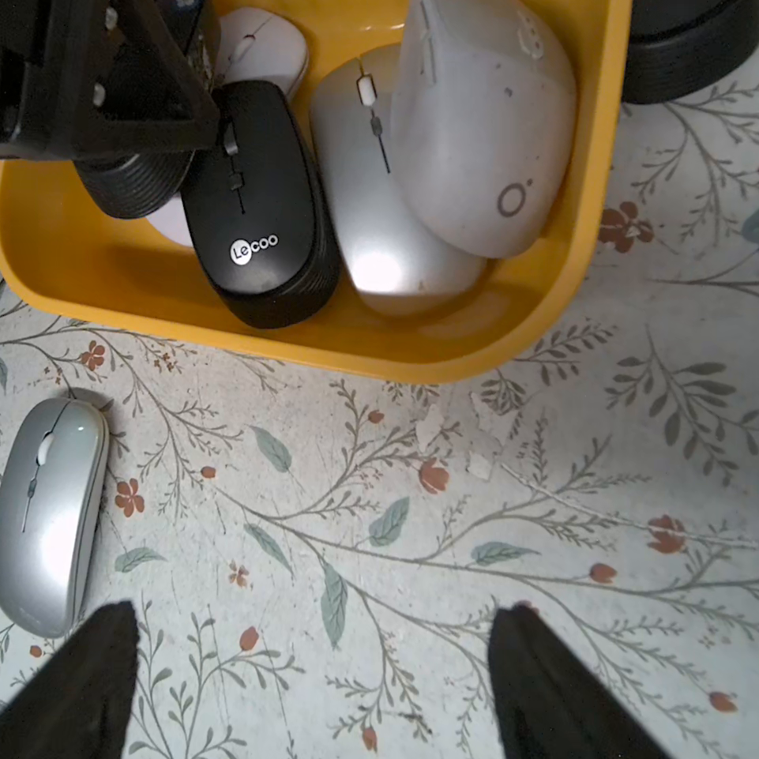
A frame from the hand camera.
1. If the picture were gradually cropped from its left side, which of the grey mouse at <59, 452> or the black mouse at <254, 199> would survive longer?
the black mouse
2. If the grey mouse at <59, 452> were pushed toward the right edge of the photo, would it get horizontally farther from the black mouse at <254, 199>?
no
